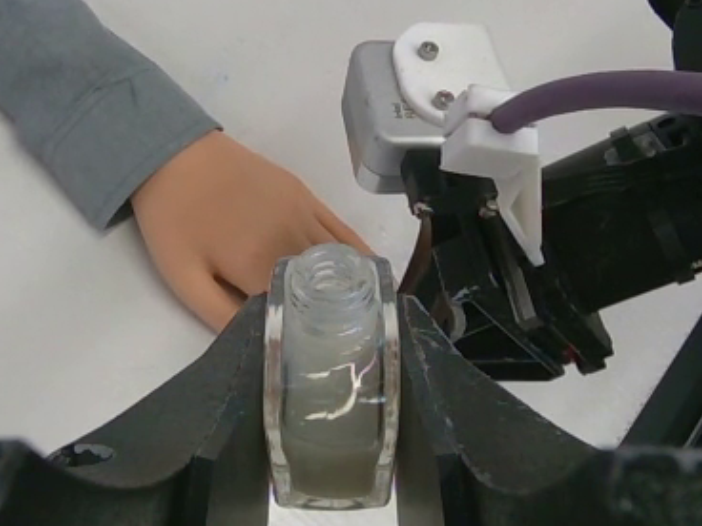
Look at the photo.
(1) What depth does the camera see the surface at 58,138 at?
Options: 0.357m | 0.178m | 0.716m
Solution: 0.357m
(2) Between the surface at 367,145 and the surface at 411,425, what's closest to the camera?
Options: the surface at 411,425 | the surface at 367,145
Solution: the surface at 411,425
(3) which one closer to camera, the surface at 174,395 or the surface at 287,159?
Options: the surface at 287,159 | the surface at 174,395
Solution: the surface at 174,395
(4) How far from the camera would you say the surface at 693,0 is?
Options: 0.686m | 0.182m | 0.354m | 1.330m
Solution: 0.182m
